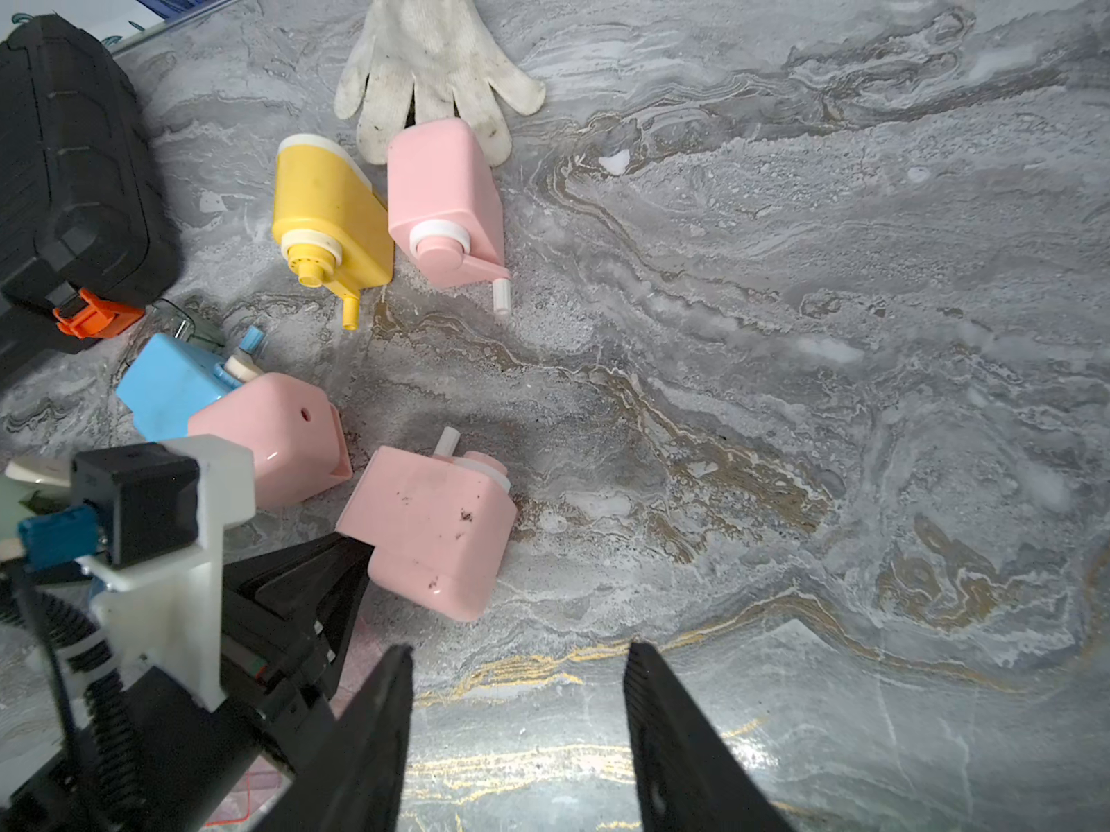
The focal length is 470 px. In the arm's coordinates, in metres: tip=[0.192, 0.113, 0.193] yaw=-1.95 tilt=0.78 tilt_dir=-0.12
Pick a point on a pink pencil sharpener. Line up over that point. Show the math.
Pink pencil sharpener: at (429, 509)
Going straight down, the gripper lands at: (604, 598)
Gap right in the image ~ -0.084 m
Gap up in the image ~ 0.043 m
Image right, in the arm's axes = (cos(yaw), sin(yaw)) = (cos(-1.95), sin(-1.95)) = (-0.370, -0.929)
Image up, in the arm's axes = (-sin(yaw), cos(yaw)) = (0.929, -0.370)
Move = gap right * image right + gap up * image up = -0.084 * (-0.370, -0.929) + 0.043 * (0.929, -0.370) = (0.071, 0.062) m
Goal = tip + move = (0.192, 0.113) + (0.071, 0.062) = (0.263, 0.175) m
Distance to move = sqrt(0.071**2 + 0.062**2) = 0.094 m
Lined up to begin with (within 0.02 m)? 0.094 >= 0.02, so no
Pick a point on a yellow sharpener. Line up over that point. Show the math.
Yellow sharpener: at (337, 247)
Going straight down, the gripper lands at: (604, 598)
Gap right in the image ~ -0.153 m
Gap up in the image ~ 0.194 m
Image right, in the arm's axes = (cos(yaw), sin(yaw)) = (cos(-1.95), sin(-1.95)) = (-0.370, -0.929)
Image up, in the arm's axes = (-sin(yaw), cos(yaw)) = (0.929, -0.370)
Move = gap right * image right + gap up * image up = -0.153 * (-0.370, -0.929) + 0.194 * (0.929, -0.370) = (0.237, 0.070) m
Goal = tip + move = (0.192, 0.113) + (0.237, 0.070) = (0.429, 0.183) m
Distance to move = sqrt(0.237**2 + 0.070**2) = 0.247 m
Lined up to begin with (within 0.02 m)? 0.247 >= 0.02, so no
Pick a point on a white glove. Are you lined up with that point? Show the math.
White glove: at (425, 50)
Going straight down, the gripper lands at: (604, 598)
Gap right in the image ~ -0.118 m
Gap up in the image ~ 0.370 m
Image right, in the arm's axes = (cos(yaw), sin(yaw)) = (cos(-1.95), sin(-1.95)) = (-0.370, -0.929)
Image up, in the arm's axes = (-sin(yaw), cos(yaw)) = (0.929, -0.370)
Move = gap right * image right + gap up * image up = -0.118 * (-0.370, -0.929) + 0.370 * (0.929, -0.370) = (0.387, -0.027) m
Goal = tip + move = (0.192, 0.113) + (0.387, -0.027) = (0.579, 0.086) m
Distance to move = sqrt(0.387**2 + (-0.027)**2) = 0.388 m
Lined up (within 0.02 m)? 0.388 >= 0.02, so no
